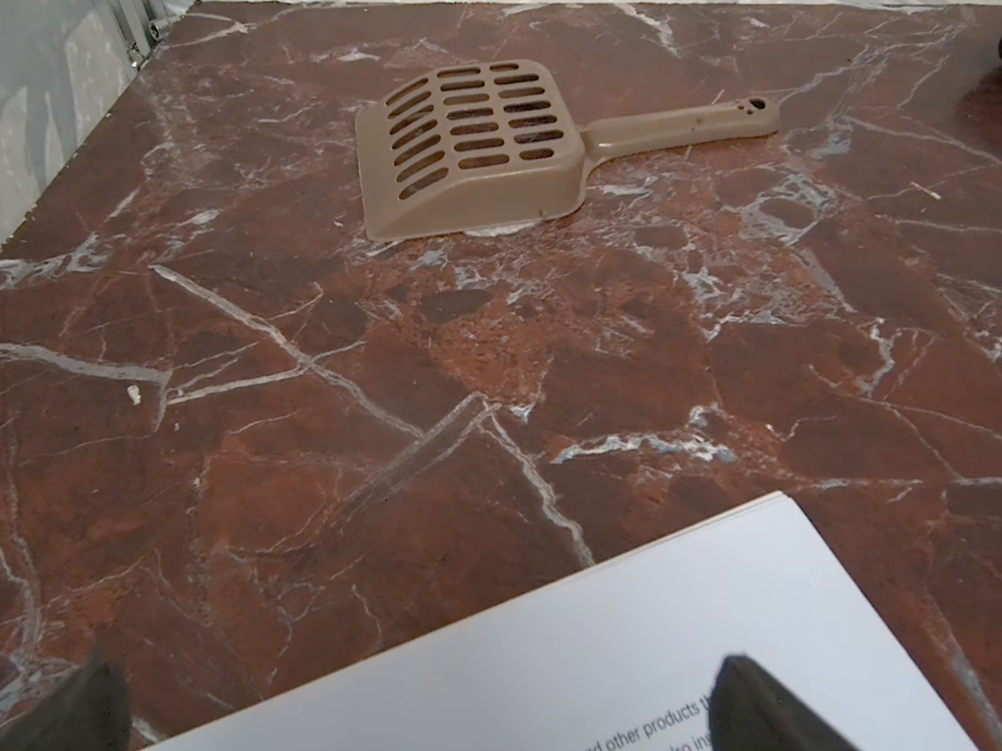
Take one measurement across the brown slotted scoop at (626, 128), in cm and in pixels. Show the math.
Actual size ≈ 19.3 cm
Edges: (358, 161), (777, 110)
Size in the image = √((777 − 358)² + (161 − 110)²) = 422 px
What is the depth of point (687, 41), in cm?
32.6
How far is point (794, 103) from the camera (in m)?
0.287
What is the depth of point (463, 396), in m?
0.204
